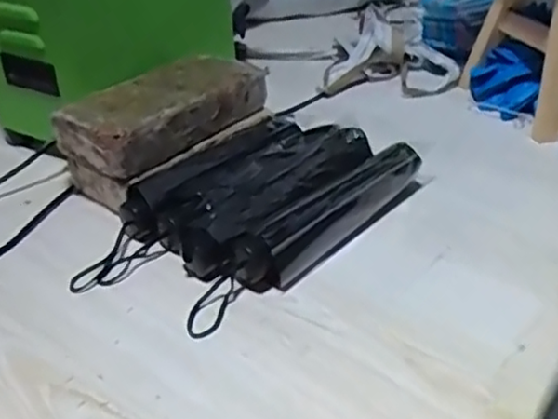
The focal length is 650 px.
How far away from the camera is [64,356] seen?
530 mm

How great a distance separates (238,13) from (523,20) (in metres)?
0.435

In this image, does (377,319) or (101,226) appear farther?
(101,226)

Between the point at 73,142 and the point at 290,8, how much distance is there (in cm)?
69.7

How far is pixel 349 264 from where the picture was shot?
2.015 feet

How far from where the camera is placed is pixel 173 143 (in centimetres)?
69.1

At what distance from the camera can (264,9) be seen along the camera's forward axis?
1237 millimetres

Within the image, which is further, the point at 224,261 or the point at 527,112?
the point at 527,112

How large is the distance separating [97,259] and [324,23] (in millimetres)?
803

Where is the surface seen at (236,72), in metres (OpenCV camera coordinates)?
(-0.049, -0.158, 0.748)

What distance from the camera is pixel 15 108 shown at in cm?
81.1

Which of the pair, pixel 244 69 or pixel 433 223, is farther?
pixel 244 69

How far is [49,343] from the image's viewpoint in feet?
1.783

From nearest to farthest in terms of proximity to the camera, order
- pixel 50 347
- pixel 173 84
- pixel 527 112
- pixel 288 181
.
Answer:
1. pixel 50 347
2. pixel 288 181
3. pixel 173 84
4. pixel 527 112

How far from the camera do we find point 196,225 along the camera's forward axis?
23.43 inches

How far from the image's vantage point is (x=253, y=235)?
1.906ft

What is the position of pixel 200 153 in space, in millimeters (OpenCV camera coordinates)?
(-87, -62, 723)

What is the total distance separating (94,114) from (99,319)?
208 mm

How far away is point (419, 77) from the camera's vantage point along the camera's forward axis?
962 millimetres

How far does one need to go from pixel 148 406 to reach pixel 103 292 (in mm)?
140

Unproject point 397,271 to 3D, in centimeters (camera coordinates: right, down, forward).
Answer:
(10.7, 5.6, 59.6)

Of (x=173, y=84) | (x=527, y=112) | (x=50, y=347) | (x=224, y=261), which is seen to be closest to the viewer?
(x=50, y=347)

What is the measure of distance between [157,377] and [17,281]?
193mm
